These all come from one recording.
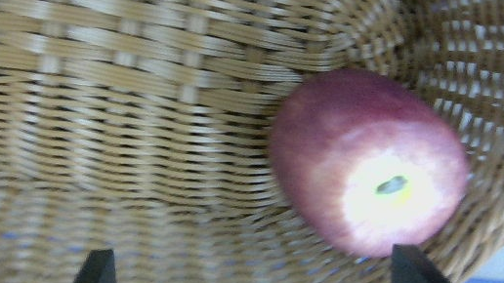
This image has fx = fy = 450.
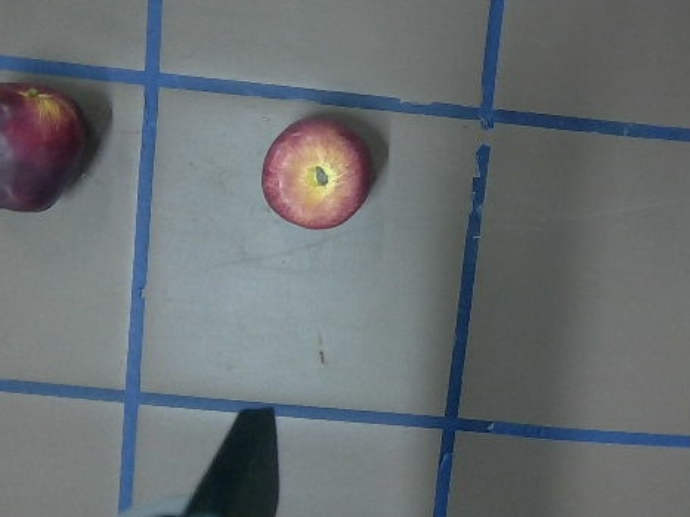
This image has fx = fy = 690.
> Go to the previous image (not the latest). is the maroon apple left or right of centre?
right
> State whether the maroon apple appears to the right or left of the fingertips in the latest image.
left
